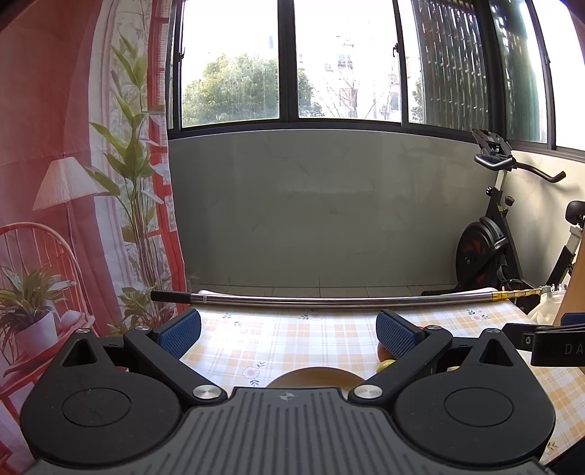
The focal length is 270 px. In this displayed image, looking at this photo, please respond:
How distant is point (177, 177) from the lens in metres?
1.582

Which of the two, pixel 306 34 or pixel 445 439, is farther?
pixel 306 34

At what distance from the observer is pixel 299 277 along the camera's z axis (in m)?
1.719

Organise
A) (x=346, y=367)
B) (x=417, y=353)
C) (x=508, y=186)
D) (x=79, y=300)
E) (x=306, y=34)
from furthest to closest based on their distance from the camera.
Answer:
(x=306, y=34) → (x=508, y=186) → (x=79, y=300) → (x=346, y=367) → (x=417, y=353)

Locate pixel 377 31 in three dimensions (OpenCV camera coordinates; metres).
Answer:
(0.582, -1.383, 1.284)

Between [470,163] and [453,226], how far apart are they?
425 millimetres

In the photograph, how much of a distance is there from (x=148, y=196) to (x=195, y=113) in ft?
3.246

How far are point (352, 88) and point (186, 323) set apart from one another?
1.732 meters

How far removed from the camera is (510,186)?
1.192 metres

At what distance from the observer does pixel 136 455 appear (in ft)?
0.115

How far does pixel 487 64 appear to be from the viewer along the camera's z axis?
1214 millimetres

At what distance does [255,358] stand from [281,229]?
1183mm

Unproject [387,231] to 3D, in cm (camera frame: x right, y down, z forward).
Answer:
(61.1, -9.4, 158.1)

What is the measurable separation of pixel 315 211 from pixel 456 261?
0.952m

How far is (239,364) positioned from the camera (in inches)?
19.06

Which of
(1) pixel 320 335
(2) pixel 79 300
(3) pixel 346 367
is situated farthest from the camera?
(2) pixel 79 300

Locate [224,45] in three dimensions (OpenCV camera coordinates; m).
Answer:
(-0.407, -1.323, 1.407)

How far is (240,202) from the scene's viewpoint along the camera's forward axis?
1.606 meters

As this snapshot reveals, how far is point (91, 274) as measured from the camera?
2.195 feet

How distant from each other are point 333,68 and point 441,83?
778 millimetres

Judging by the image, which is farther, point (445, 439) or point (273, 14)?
point (273, 14)

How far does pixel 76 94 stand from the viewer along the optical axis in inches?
19.98

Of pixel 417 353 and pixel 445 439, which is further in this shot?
pixel 417 353
